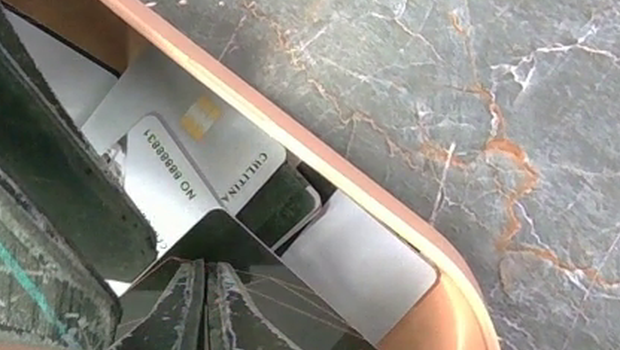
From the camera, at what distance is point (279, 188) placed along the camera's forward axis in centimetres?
17.9

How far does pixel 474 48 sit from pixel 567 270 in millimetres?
63

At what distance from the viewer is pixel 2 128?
0.451ft

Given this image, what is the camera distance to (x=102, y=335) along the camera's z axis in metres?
0.116

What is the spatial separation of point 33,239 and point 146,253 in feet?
0.142

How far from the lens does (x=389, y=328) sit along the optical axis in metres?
0.177

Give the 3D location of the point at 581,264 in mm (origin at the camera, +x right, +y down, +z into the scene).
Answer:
(68, 23, 175)

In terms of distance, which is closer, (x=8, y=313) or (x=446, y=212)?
(x=8, y=313)

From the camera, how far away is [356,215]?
0.177m

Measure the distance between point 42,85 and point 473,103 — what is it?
111mm

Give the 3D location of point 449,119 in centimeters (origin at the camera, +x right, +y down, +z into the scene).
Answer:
(3.7, -1.5, 18.2)

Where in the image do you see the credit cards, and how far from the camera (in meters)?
(210, 164), 0.180 meters

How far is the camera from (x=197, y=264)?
139 millimetres

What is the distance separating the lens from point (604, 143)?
17.4 centimetres

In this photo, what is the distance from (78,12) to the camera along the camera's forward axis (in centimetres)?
18.4

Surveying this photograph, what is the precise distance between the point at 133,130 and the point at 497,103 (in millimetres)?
101

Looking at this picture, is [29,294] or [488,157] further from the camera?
[488,157]
